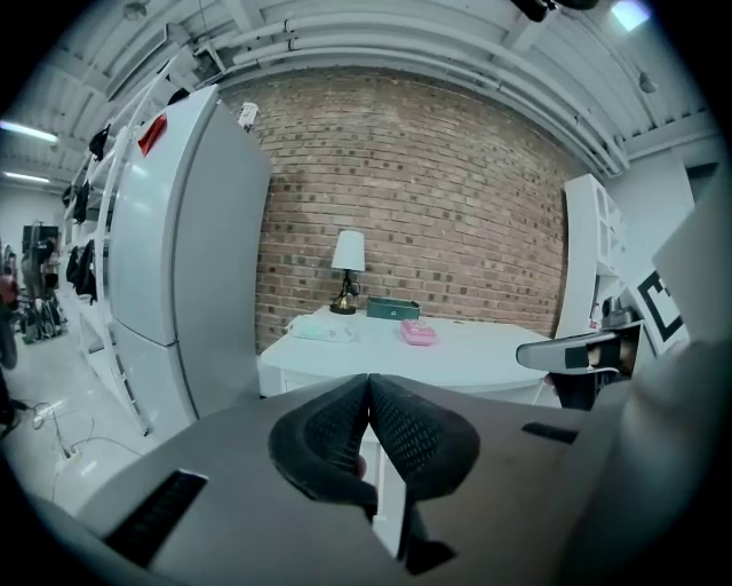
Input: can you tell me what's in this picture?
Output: it's a wide fisheye view past a black gripper toward a white table with a lamp and a few small items, in front of a brick wall with a tall fridge-like cabinet on the left.
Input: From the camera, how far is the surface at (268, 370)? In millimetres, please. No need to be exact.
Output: ~950 mm
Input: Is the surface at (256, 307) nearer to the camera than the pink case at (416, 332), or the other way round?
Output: the pink case at (416, 332)
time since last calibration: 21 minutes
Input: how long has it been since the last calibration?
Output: it's been 21 minutes since the last calibration.
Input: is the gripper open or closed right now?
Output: closed, the tips are touching
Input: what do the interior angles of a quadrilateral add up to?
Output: they add up to 360 degrees.
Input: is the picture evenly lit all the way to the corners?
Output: no, the middle is well lit but the corners fade to black from the fisheye lens.
